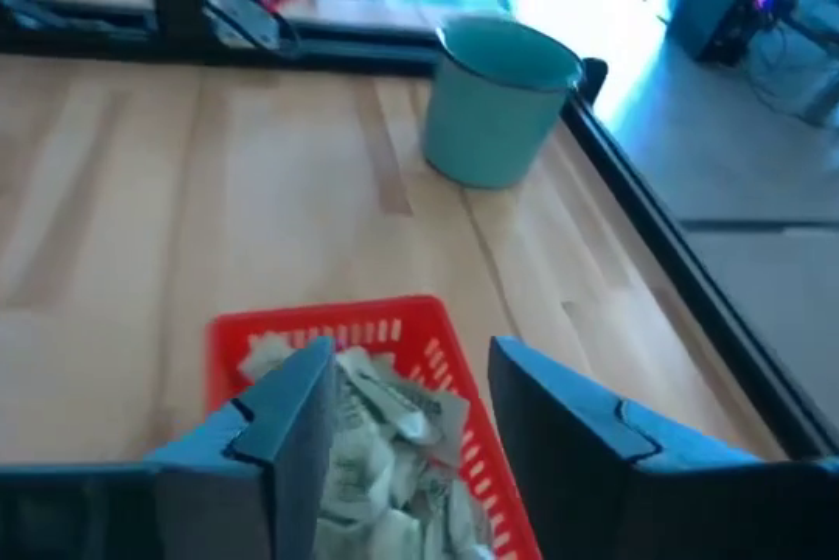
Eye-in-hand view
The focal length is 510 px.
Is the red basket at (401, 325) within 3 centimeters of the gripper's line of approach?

No.

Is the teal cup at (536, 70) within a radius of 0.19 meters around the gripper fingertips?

No.

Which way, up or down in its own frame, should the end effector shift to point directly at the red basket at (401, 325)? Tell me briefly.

Shift down.

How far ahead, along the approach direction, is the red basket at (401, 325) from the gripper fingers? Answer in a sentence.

In the pointing direction, the distance still to close between the jaws and the red basket at (401, 325) is 14 centimeters.

